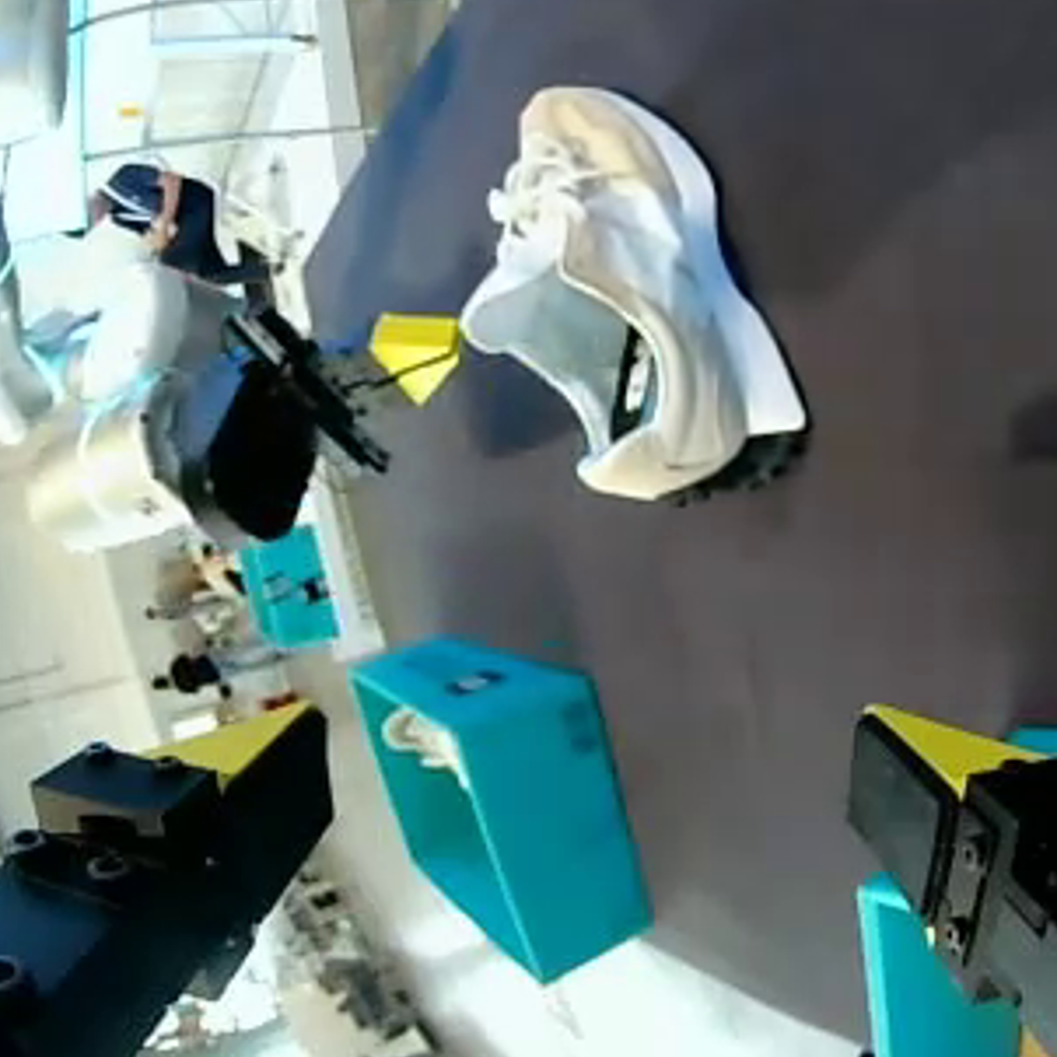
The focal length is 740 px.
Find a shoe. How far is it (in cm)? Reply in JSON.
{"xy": [635, 285], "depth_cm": 37.4}
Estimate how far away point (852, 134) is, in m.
0.34
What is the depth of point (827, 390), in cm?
38.6
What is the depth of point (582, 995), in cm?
294.0
